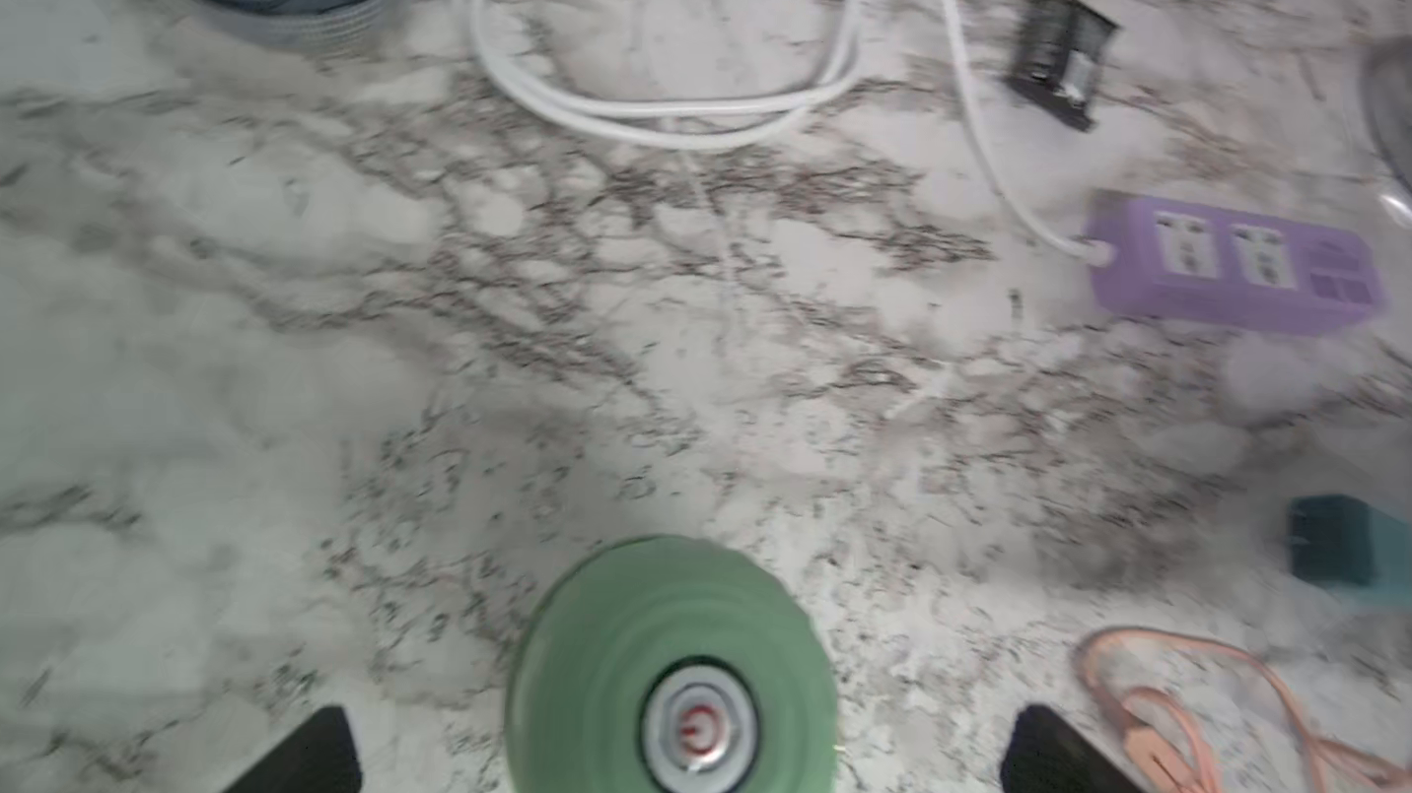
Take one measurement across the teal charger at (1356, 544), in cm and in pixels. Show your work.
Actual size ≈ 4.1 cm
Edge pixels: (1338, 589), (1372, 507)
Size in the image = sqrt((1372 - 1338)^2 + (589 - 507)^2) = 89 px
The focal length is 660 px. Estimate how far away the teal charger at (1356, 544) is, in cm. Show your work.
Distance from the camera = focal length * actual size / size in the image = 660 * 4.1 / 89 = 30.4 cm
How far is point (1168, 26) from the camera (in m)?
0.430
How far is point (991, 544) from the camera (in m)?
0.297
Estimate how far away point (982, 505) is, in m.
0.302
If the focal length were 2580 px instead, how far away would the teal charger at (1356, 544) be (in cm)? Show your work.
Distance from the camera = focal length * actual size / size in the image = 2580 * 4.1 / 89 = 118.9 cm
